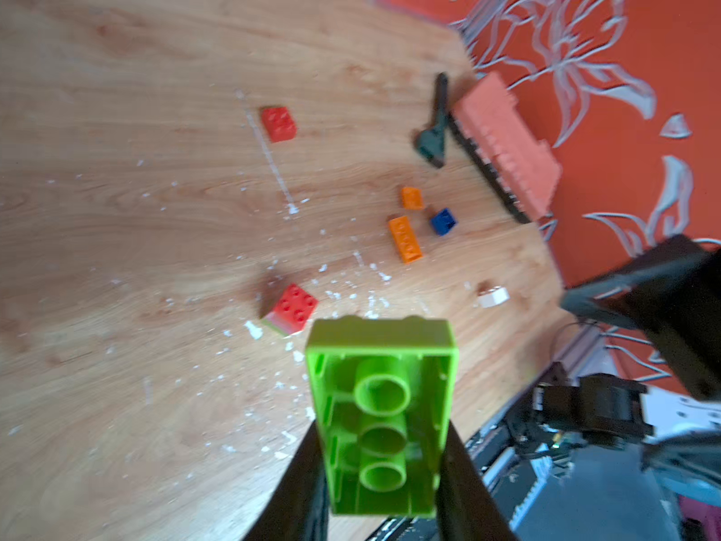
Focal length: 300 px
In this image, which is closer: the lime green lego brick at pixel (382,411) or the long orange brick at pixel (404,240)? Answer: the lime green lego brick
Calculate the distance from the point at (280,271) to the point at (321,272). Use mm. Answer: about 49 mm
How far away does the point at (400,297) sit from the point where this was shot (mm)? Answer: about 421 mm
